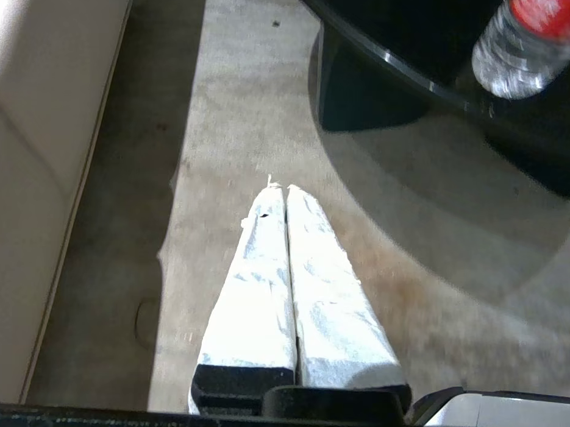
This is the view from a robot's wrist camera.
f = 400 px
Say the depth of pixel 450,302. Its depth is about 29.2 in.
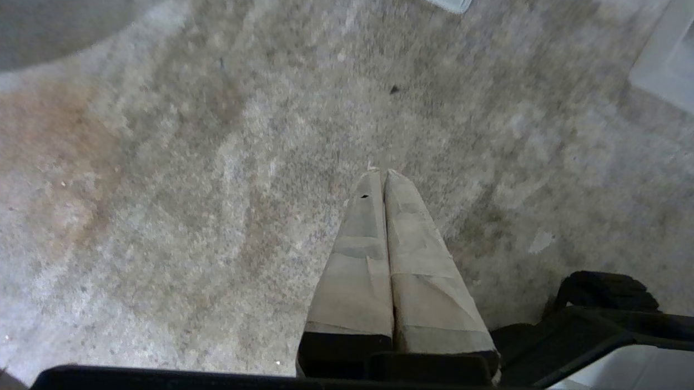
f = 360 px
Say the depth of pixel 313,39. Its depth is about 20.2 in.
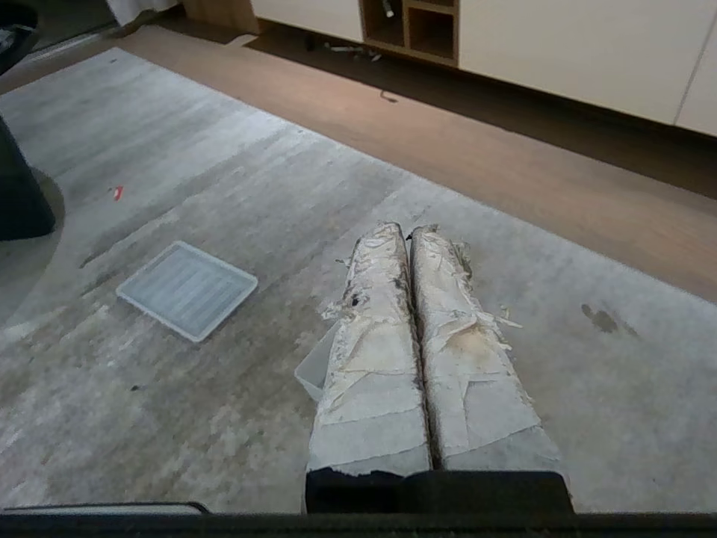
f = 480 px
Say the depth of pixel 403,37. Its depth is about 57.7 in.
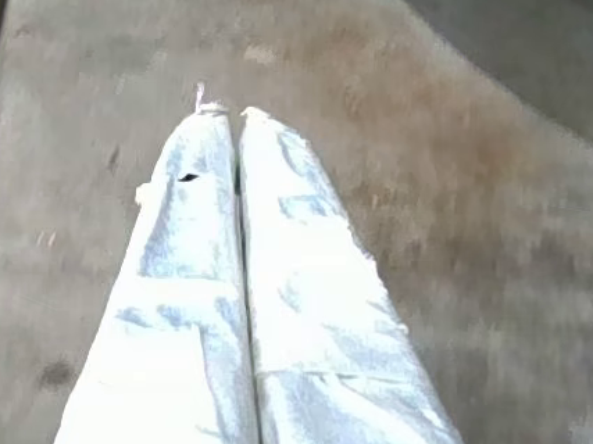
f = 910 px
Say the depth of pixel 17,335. Its depth is about 27.5 in.
